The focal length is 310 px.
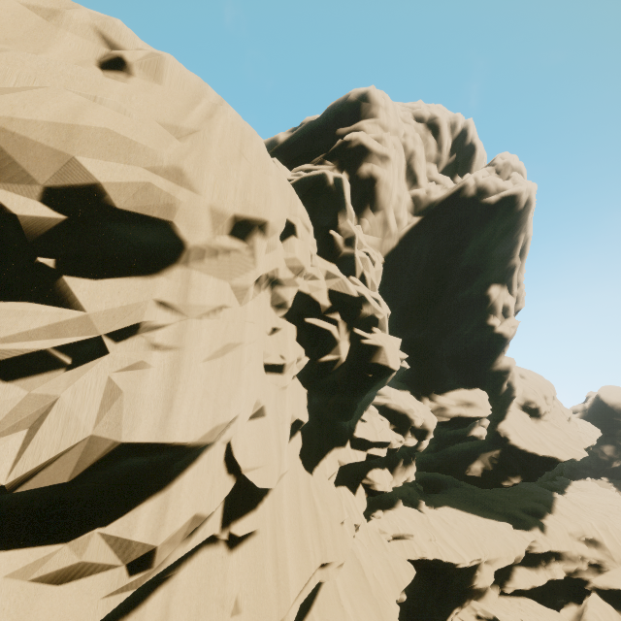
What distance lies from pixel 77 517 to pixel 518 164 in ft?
123

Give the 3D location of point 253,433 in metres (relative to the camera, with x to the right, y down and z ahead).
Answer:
(-1.52, 3.28, 8.30)

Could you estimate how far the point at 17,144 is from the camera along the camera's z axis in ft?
13.3

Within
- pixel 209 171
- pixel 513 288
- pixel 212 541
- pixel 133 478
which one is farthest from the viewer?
pixel 513 288

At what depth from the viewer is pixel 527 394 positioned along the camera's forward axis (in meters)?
36.8

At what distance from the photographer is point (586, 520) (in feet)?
94.0

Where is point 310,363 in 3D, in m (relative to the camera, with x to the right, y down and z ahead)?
(0.02, 2.19, 12.87)

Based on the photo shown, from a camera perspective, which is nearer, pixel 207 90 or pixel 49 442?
pixel 49 442

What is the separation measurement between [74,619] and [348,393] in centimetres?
1064

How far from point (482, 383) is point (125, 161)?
34.3 m

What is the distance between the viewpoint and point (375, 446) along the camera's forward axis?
1803 centimetres

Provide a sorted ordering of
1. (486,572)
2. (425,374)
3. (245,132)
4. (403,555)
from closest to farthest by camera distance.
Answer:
(245,132) → (403,555) → (486,572) → (425,374)

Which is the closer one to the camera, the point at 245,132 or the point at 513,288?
the point at 245,132

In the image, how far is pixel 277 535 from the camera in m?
8.80

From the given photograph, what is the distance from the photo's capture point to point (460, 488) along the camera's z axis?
119 ft

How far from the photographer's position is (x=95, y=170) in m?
4.64

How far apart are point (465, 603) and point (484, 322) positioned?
21.5m

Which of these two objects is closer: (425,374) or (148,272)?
(148,272)

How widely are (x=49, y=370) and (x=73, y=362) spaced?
0.29 meters

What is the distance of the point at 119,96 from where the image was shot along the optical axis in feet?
19.9

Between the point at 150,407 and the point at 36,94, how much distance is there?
492 centimetres

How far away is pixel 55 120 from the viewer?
432 centimetres

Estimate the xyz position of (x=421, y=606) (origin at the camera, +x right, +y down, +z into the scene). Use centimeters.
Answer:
(691, 1844, 1931)
